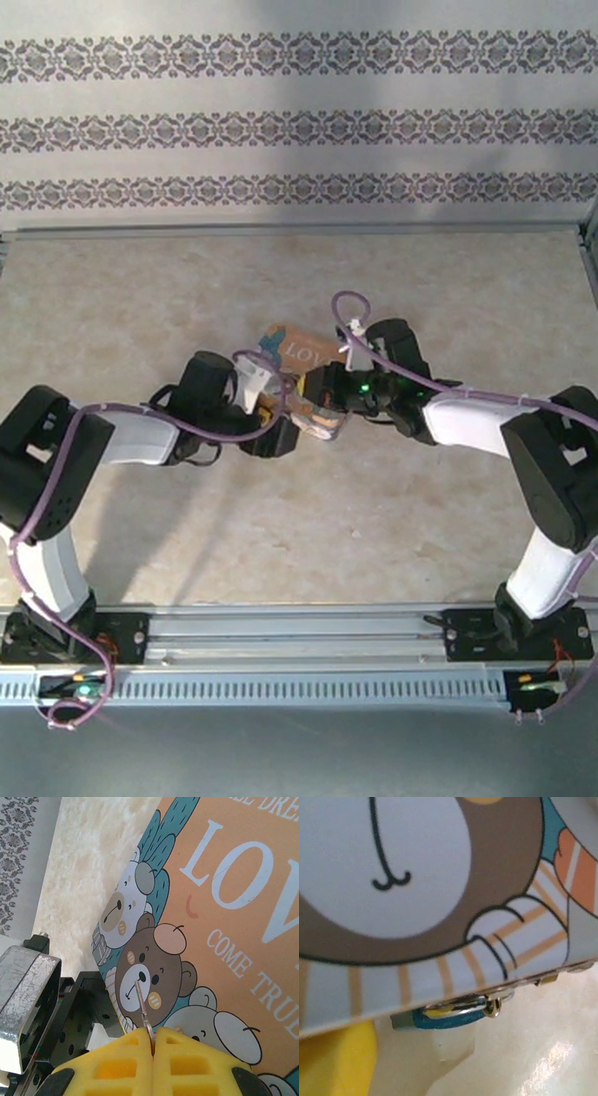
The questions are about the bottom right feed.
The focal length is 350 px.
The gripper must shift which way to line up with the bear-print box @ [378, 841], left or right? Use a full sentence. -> Relative to my fingers, the bear-print box @ [378, 841] is on my left.
